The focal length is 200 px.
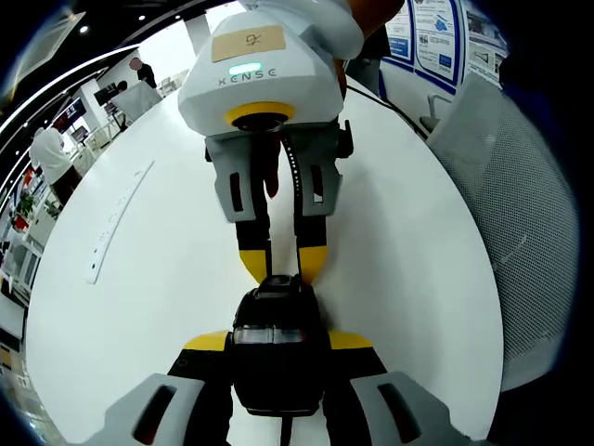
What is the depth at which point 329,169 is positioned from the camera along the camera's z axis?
0.406 feet

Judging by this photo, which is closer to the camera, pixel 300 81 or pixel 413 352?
pixel 300 81

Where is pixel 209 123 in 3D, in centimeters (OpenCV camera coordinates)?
(-3.2, -4.6, 6.8)

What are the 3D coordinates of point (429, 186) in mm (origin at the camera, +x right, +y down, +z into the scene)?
(202, -68, 219)

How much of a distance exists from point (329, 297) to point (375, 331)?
52mm

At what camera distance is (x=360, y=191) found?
22.4cm

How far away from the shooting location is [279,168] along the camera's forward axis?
0.264 m

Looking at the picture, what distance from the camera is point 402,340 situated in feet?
0.430

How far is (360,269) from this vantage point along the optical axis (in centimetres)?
17.3

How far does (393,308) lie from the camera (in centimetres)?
14.8

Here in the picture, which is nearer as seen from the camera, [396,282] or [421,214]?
[396,282]

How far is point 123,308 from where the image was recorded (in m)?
0.174

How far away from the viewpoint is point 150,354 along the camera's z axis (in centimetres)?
14.3

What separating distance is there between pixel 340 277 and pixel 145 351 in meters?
0.221

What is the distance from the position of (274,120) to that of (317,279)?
5.51 inches

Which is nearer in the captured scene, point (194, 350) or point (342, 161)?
point (194, 350)

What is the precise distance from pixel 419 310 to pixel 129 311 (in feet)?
1.037
